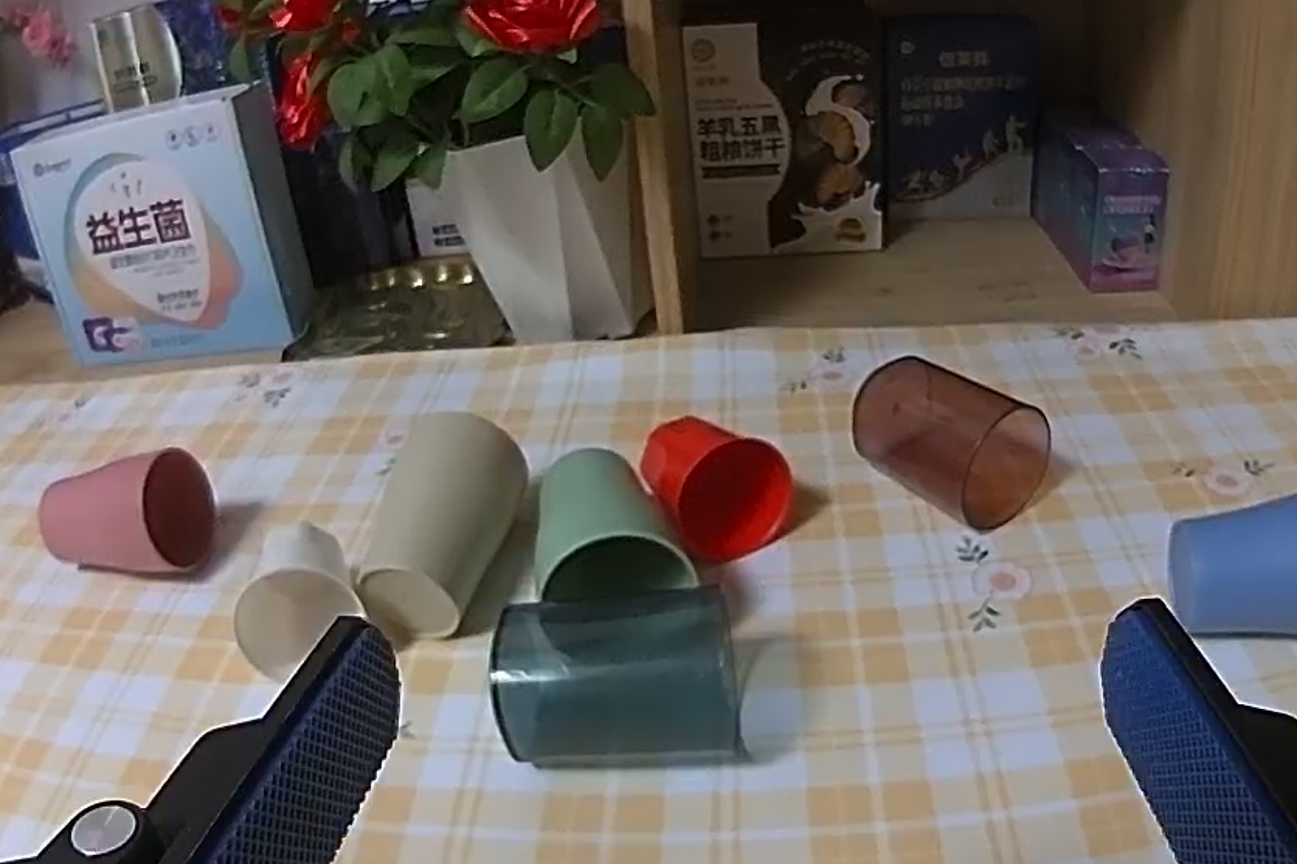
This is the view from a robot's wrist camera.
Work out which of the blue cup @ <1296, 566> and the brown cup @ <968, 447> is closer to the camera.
The blue cup.
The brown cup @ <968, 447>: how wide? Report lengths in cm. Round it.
Roughly 7 centimetres.
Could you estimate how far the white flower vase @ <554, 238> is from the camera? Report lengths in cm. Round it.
Roughly 68 centimetres.
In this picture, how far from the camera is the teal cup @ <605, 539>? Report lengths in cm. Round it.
Roughly 43 centimetres.
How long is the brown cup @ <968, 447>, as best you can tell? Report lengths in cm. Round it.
Roughly 11 centimetres.
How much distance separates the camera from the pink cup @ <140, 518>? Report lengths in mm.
Roughly 444 millimetres.
